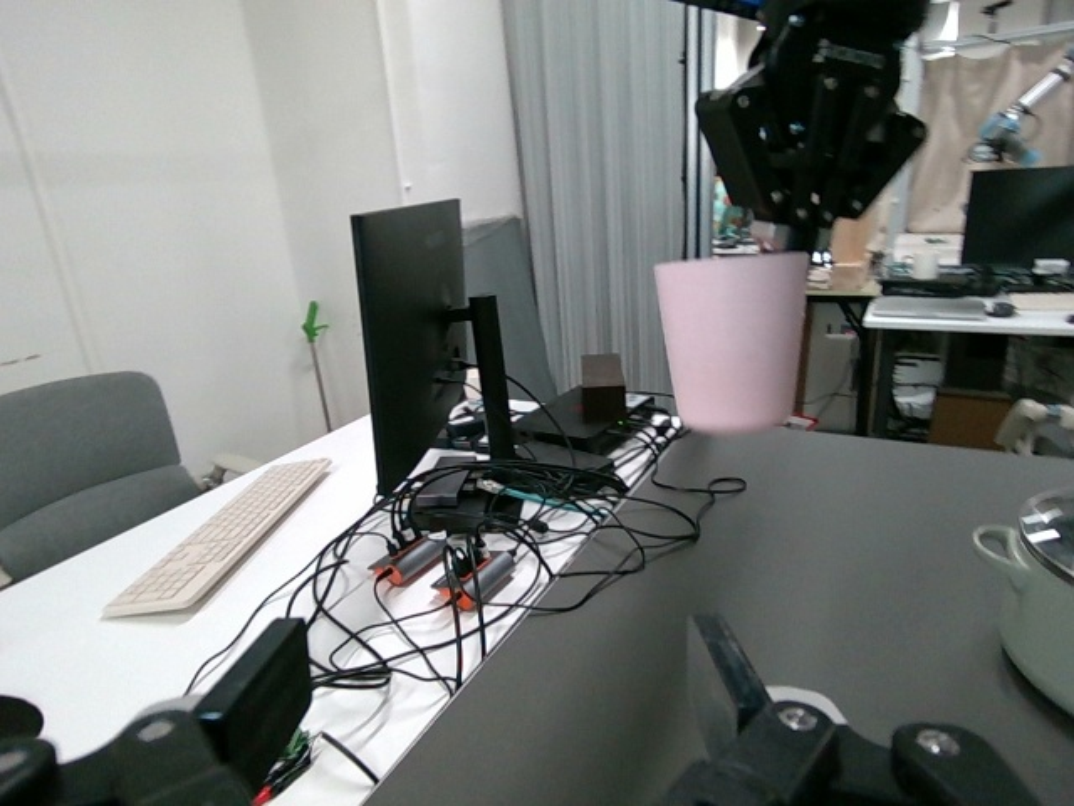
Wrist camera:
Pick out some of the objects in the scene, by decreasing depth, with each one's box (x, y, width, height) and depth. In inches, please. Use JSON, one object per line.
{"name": "brown box", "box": [928, 388, 84, 62], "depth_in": 101.2}
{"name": "brown box", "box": [831, 262, 38, 30], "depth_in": 96.2}
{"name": "white mug", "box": [913, 252, 25, 28], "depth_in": 93.3}
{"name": "white keyboard", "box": [868, 296, 119, 25], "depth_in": 87.2}
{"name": "black computer monitor", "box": [962, 166, 112, 103], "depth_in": 86.7}
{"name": "black computer mouse", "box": [987, 301, 28, 16], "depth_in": 77.8}
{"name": "gray office chair", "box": [0, 373, 200, 213], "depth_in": 58.9}
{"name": "brown box", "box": [582, 354, 44, 67], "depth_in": 48.6}
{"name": "white keyboard", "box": [102, 458, 229, 160], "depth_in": 36.2}
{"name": "black computer monitor", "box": [351, 200, 164, 295], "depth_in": 32.6}
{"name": "white pot", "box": [973, 489, 101, 225], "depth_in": 22.2}

